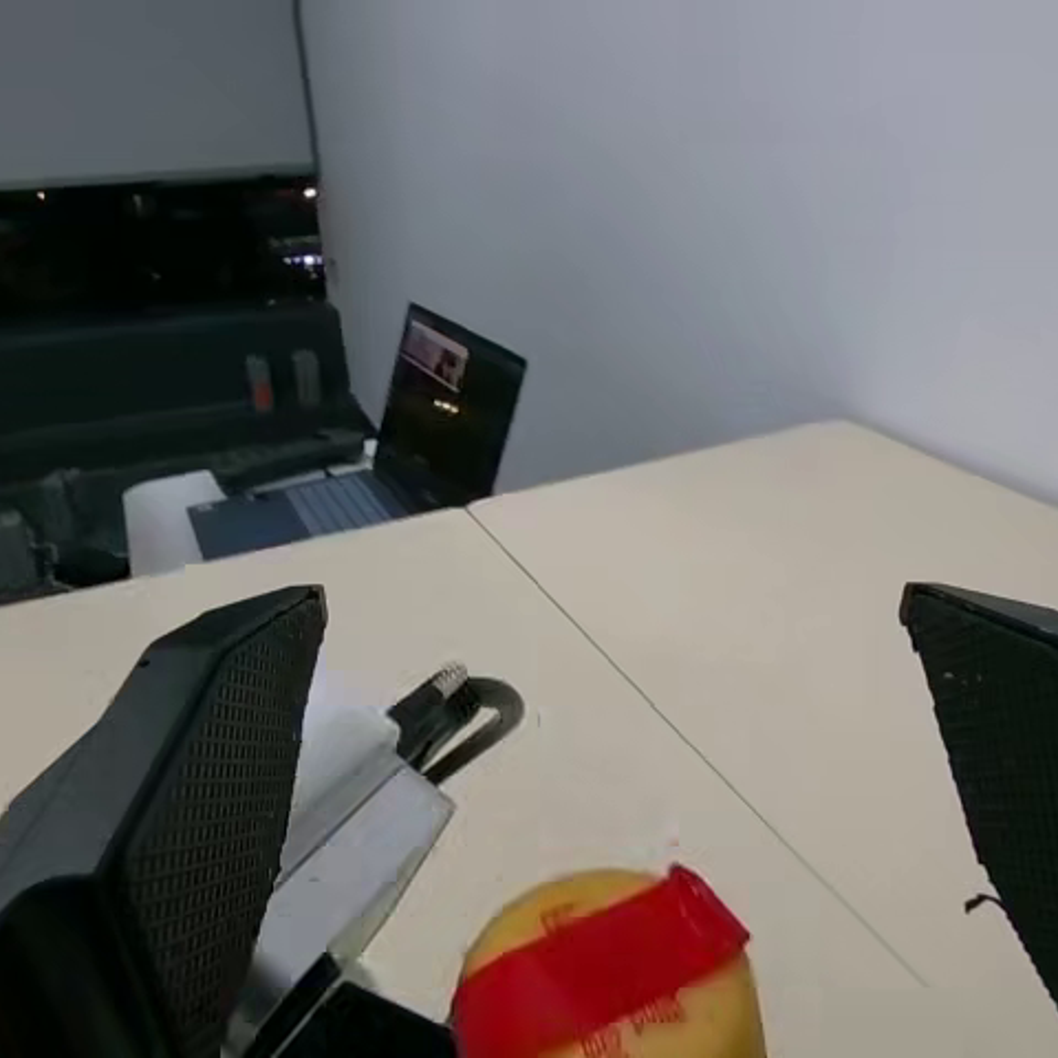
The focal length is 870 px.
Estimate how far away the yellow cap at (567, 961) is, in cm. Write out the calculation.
Actual size ≈ 4.2 cm
Edges: (463, 961), (748, 961)
Apparent size = 748 - 463 = 285 px
Distance = focal length * actual size / apparent size = 870 * 4.2 / 285 = 12.8 cm
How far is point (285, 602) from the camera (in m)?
0.094
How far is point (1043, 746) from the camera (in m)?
0.076
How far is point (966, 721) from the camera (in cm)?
9.0
